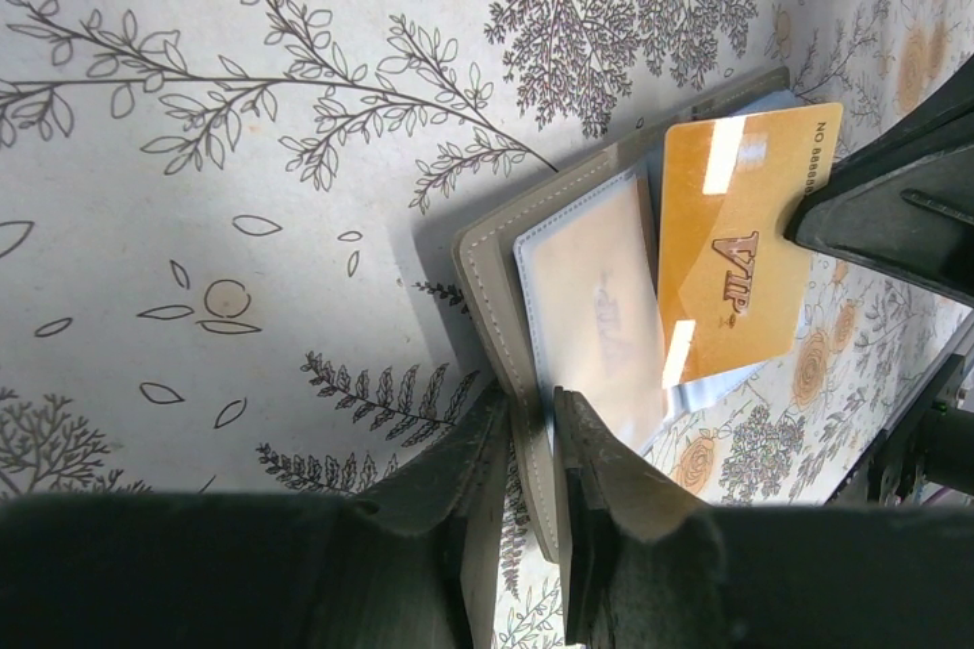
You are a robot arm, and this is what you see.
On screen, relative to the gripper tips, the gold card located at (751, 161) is higher.
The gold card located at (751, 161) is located 0.089 m from the end effector's fingertips.
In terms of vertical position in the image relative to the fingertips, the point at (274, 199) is further up.
